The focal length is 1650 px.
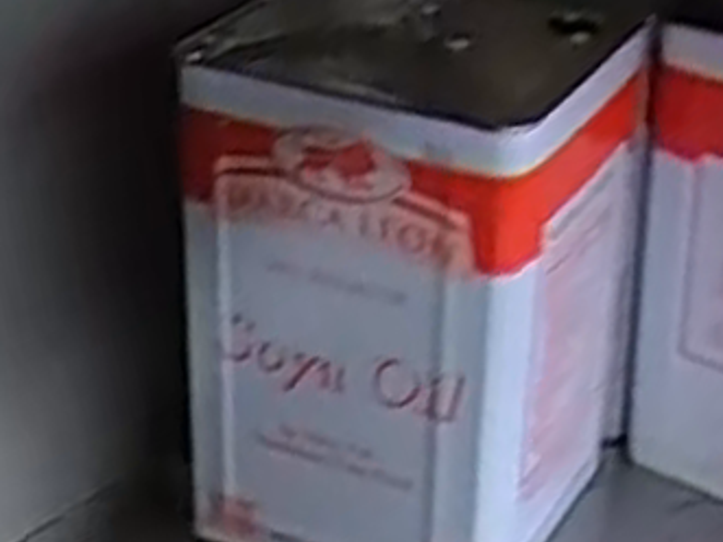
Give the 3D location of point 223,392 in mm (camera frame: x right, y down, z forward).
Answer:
(-92, 81, 1107)

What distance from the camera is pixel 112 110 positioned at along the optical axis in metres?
1.16

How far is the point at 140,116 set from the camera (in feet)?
3.80

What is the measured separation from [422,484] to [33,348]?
1.028ft

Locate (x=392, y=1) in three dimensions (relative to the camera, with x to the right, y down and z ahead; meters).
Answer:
(0.021, -0.184, 1.135)

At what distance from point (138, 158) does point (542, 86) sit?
31.9cm

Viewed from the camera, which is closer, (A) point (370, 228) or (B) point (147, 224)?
(A) point (370, 228)

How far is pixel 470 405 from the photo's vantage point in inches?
40.41

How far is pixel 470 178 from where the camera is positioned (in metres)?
0.96

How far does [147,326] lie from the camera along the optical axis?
1193mm

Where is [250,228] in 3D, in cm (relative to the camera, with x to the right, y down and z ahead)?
(-7.0, -2.6, 103.8)

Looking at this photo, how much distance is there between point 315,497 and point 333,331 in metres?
0.13

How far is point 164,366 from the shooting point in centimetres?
119.7

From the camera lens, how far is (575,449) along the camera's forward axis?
120.6 cm

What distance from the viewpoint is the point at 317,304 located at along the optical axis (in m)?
1.04

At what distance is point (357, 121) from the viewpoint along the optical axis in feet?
3.20

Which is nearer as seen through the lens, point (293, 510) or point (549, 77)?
point (549, 77)

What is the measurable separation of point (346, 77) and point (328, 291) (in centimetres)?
13.4

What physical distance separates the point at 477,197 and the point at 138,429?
369 millimetres

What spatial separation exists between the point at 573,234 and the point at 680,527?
33.0 centimetres

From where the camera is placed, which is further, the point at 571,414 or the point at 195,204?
the point at 571,414
